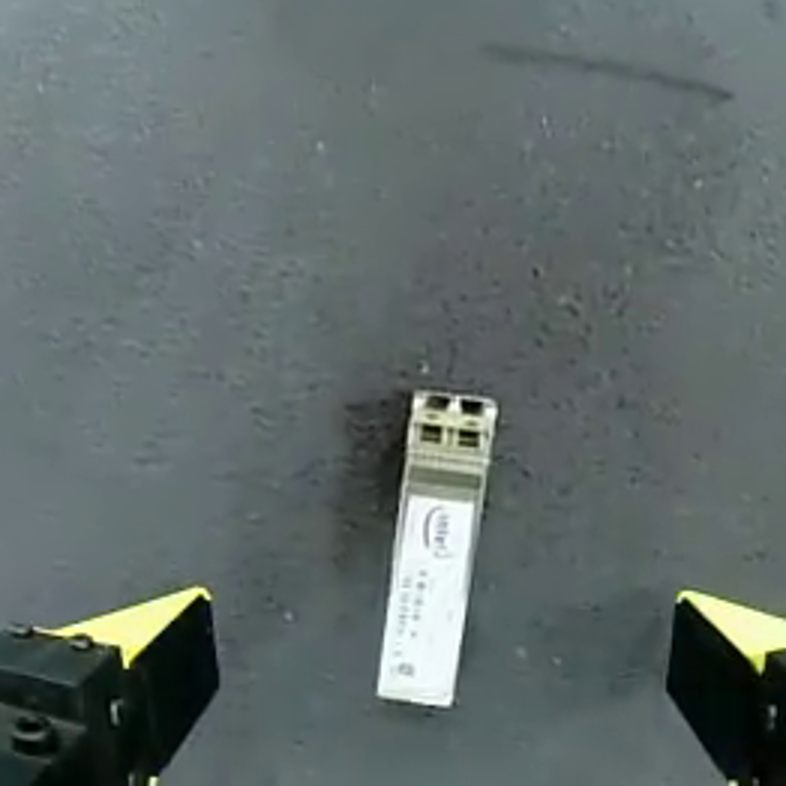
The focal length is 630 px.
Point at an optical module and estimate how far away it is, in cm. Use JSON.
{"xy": [439, 553], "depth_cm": 10.6}
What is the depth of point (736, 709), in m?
0.071
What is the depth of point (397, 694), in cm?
10.7
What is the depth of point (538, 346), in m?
0.114
